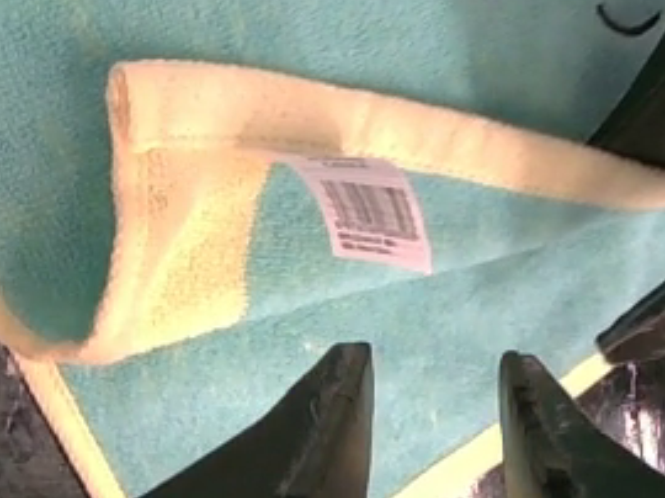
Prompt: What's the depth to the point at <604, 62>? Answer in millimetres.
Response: 282

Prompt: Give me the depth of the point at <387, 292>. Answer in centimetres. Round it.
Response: 26

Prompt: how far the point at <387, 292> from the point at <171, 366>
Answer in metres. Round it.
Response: 0.06

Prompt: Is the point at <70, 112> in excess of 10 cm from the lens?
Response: Yes

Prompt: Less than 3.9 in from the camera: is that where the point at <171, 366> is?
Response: No

